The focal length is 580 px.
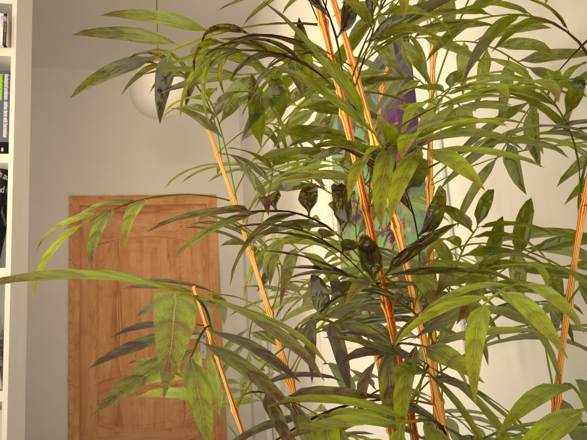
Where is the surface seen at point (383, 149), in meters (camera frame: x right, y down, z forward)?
(0.08, -0.06, 0.49)

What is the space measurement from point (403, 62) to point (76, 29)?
8.40 ft

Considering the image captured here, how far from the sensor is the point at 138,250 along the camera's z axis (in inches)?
146

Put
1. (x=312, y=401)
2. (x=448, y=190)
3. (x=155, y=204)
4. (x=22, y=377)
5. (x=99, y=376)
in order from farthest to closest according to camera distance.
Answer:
(x=155, y=204), (x=99, y=376), (x=22, y=377), (x=448, y=190), (x=312, y=401)

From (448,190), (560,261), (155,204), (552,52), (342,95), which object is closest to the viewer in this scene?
(342,95)

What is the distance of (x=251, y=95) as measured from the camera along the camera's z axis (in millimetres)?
651

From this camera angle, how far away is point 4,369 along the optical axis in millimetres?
1668

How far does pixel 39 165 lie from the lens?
144 inches

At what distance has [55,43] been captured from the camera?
11.5 ft

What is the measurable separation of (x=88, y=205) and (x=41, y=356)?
960mm

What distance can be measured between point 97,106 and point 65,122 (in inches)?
9.0

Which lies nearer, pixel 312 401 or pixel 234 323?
pixel 312 401

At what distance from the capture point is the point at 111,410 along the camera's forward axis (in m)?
3.49

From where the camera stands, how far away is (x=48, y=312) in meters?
3.50

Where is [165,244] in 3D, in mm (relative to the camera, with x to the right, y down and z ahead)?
(-832, 160, 3763)

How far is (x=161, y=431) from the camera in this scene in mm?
3526

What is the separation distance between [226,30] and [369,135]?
18 cm

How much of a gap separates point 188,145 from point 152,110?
1.21m

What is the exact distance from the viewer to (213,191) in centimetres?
389

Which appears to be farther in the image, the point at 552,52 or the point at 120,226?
the point at 120,226

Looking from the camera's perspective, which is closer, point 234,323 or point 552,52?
point 552,52

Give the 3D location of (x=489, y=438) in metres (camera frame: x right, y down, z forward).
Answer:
(0.15, 0.16, 0.44)

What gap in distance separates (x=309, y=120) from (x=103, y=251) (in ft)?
6.38
